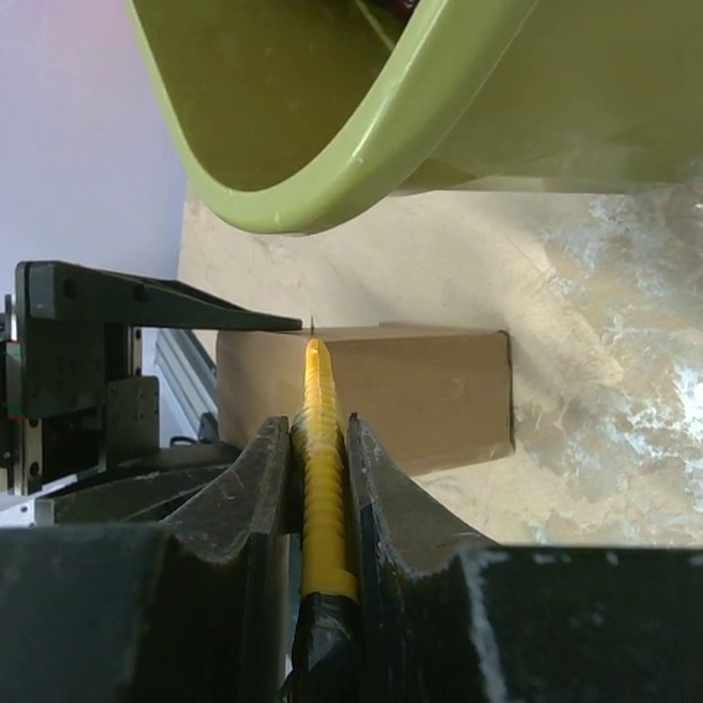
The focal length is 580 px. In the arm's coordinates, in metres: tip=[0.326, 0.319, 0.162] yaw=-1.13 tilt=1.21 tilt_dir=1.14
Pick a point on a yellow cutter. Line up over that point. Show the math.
Yellow cutter: pixel (320, 469)
Going straight down, the gripper lands at: (643, 391)
Error right in the picture ≈ 0.033 m (measured parallel to the ground, though from here the point appears left of the landing spot)
Error up in the picture ≈ 0.000 m
Picture right, in the arm's axes = (cos(yaw), sin(yaw)) = (cos(-1.13), sin(-1.13)) = (0.427, -0.904)
Picture up, in the arm's axes = (-sin(yaw), cos(yaw)) = (0.904, 0.427)
Move = error right * picture right + error up * picture up = 0.033 * (0.427, -0.904) + 0.000 * (0.904, 0.427) = (0.014, -0.030) m
New position = tip + move = (0.326, 0.319) + (0.014, -0.030) = (0.340, 0.289) m
Distance to move = sqrt(0.014^2 + (-0.030)^2) = 0.033 m
Lined up before the move (within 0.02 m)? 0.033 >= 0.02, so no
